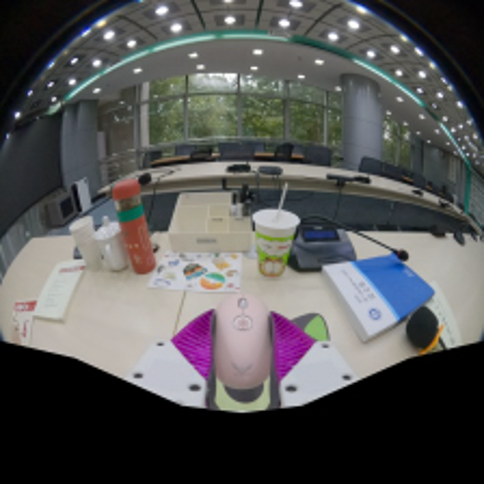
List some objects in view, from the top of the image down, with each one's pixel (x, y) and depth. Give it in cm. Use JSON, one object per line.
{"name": "black conference microphone", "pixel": [145, 178], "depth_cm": 41.4}
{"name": "black conference microphone", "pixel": [340, 180], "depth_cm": 141.5}
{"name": "orange thermos bottle", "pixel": [130, 214], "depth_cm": 34.1}
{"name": "beige storage box", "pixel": [202, 221], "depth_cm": 51.6}
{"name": "white paper cup", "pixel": [83, 230], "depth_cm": 34.5}
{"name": "white paper cup", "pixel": [273, 236], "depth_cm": 34.0}
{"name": "white ceramic mug", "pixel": [109, 240], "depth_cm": 35.8}
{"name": "sticker sheet", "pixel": [173, 271], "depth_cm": 42.5}
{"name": "blue and white book", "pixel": [381, 292], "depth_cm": 30.9}

